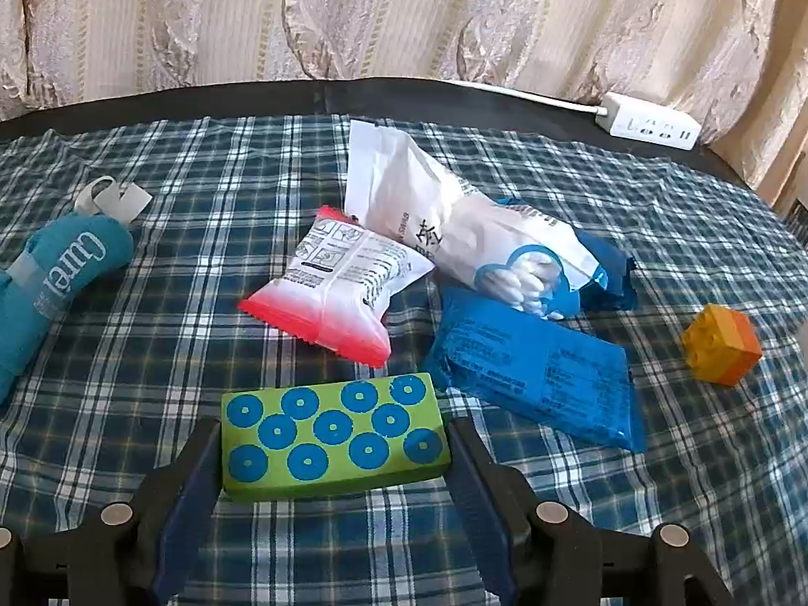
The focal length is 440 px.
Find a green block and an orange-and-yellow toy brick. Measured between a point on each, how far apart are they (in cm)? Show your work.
Green block: pixel (324, 439), depth ≈ 11.2 cm
Orange-and-yellow toy brick: pixel (710, 352), depth ≈ 17.3 cm
Gap across the image ≈ 20.2 cm
Depth gap = 17.3 − 11.2 = 6.1 cm
Straight-line distance = √(gap across the image² + depth gap²) = √(20.2² + 6.1²) = 21.1 cm
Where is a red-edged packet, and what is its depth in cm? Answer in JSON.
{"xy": [332, 294], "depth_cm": 17.5}
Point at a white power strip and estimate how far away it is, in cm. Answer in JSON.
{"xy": [634, 119], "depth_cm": 38.4}
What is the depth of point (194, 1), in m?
0.29
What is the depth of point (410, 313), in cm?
20.1
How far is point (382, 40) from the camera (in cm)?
35.9
